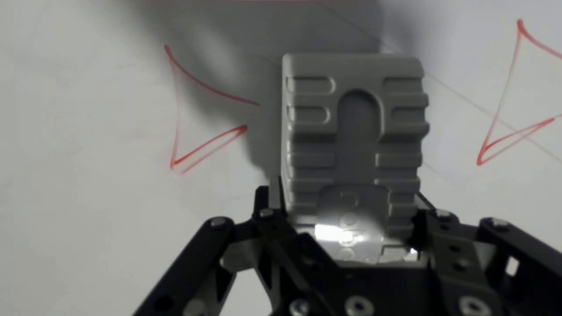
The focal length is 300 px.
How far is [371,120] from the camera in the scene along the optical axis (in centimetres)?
12.2

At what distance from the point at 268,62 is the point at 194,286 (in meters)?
0.117

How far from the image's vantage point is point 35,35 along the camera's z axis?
0.155 metres

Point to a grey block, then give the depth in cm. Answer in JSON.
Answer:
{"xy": [353, 153], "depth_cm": 12.3}

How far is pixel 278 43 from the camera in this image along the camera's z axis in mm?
158

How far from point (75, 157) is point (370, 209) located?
0.165 meters

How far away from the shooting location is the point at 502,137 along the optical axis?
0.176m

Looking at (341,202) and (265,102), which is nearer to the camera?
(341,202)

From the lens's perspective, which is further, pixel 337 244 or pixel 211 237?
pixel 337 244

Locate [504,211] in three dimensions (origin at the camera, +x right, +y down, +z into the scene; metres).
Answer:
(0.144, 0.034, 0.190)

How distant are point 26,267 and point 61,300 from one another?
33mm

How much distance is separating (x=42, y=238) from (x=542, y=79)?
312 millimetres

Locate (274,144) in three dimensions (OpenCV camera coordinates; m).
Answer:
(-0.001, -0.008, 0.175)

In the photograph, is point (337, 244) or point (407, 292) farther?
point (337, 244)

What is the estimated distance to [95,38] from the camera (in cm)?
15.6

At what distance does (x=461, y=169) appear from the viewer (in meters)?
0.181

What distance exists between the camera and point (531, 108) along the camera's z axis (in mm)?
171

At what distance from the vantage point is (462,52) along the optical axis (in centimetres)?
16.1
